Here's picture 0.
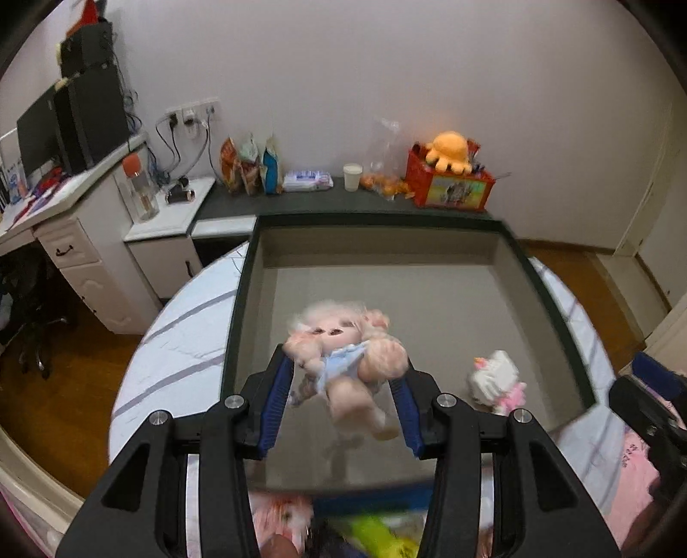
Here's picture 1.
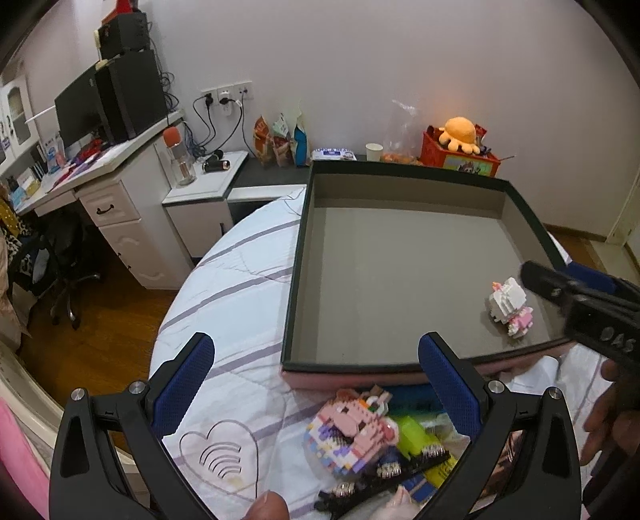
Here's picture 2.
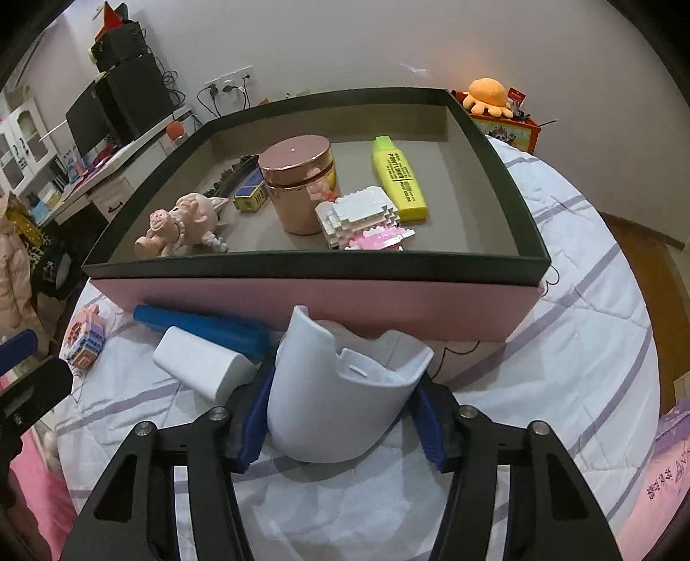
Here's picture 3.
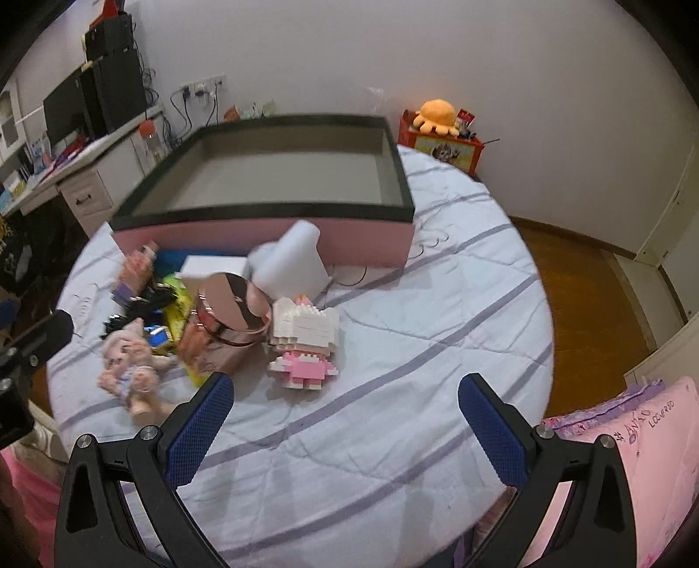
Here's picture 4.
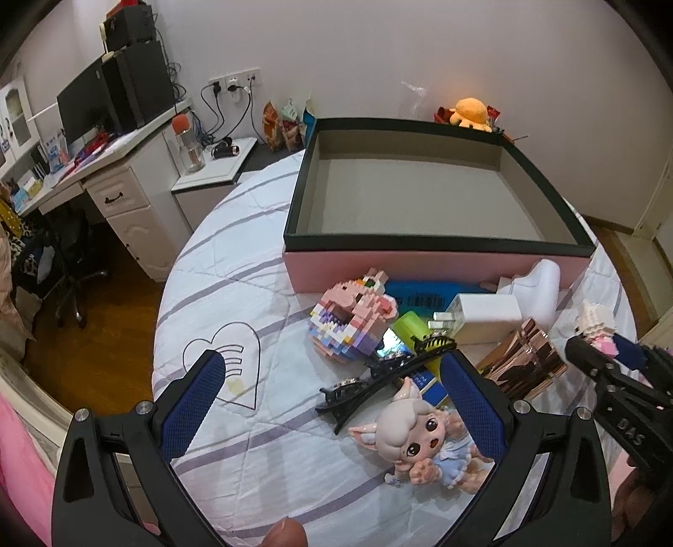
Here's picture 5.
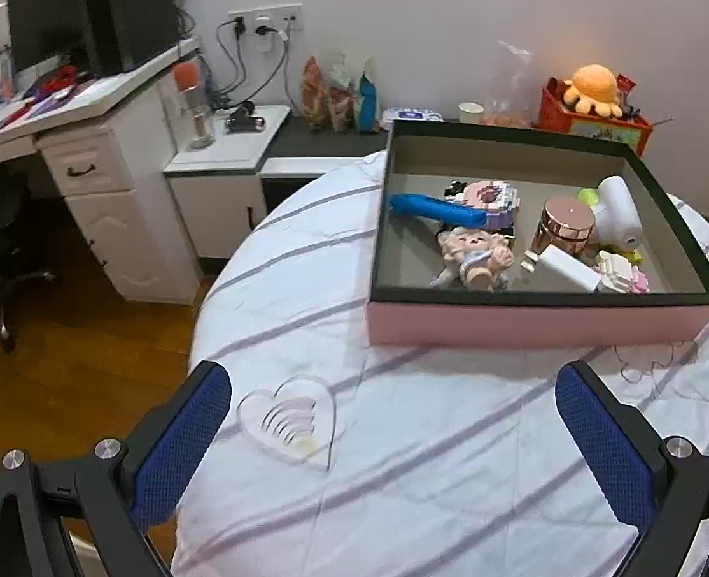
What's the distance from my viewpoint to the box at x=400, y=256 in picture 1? about 246 mm
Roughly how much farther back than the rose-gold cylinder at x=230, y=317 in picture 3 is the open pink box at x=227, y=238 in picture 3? about 67 mm
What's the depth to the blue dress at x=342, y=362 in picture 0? about 95 mm
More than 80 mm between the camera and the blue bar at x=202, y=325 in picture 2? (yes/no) yes
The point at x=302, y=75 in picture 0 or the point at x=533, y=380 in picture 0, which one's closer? the point at x=533, y=380 in picture 0
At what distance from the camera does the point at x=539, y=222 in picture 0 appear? about 1332 mm
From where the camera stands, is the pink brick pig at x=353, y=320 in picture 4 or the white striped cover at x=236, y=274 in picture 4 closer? the pink brick pig
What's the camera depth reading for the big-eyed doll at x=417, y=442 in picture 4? about 106 mm
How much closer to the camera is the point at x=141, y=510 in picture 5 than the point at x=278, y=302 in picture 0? 185 mm
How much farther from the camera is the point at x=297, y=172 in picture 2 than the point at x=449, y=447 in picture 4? 30 mm
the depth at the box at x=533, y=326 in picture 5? about 243 mm
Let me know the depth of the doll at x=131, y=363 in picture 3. about 130 mm
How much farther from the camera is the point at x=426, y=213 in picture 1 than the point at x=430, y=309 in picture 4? 111 mm
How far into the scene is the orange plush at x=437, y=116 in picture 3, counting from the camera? about 815 mm
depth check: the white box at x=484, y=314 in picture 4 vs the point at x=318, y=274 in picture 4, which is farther the point at x=318, y=274 in picture 4
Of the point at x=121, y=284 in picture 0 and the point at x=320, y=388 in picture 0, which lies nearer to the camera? the point at x=320, y=388 in picture 0
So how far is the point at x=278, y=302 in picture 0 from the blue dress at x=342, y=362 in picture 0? about 163 mm
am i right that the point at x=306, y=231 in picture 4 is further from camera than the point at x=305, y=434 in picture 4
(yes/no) yes
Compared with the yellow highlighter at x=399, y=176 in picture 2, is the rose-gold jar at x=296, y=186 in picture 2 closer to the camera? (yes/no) yes
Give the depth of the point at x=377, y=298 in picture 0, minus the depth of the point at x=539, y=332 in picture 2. 143 mm
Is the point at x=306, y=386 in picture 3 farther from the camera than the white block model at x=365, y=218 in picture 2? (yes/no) yes
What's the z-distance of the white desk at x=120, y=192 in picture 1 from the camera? about 639 mm
